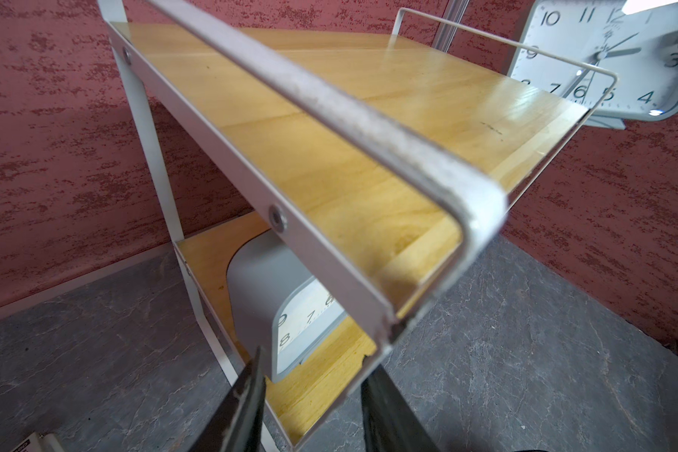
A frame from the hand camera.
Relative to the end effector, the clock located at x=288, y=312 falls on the left.
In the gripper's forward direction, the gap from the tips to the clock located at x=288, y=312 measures 4.4 centimeters.
